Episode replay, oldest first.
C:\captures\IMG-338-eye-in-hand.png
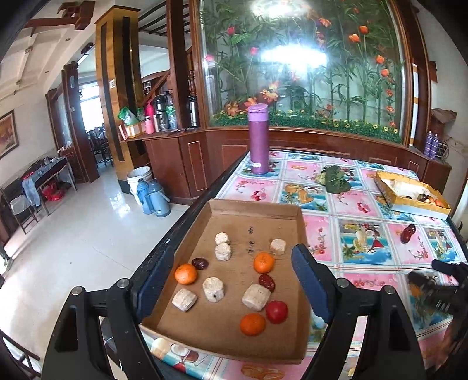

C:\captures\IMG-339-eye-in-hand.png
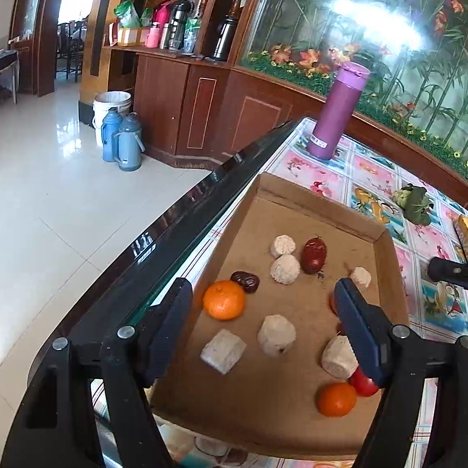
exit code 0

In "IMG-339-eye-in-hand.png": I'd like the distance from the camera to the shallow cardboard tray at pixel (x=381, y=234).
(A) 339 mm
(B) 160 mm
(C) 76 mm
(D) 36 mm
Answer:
(A)
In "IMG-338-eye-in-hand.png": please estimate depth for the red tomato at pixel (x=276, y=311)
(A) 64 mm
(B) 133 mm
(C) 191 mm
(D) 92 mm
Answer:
(C)
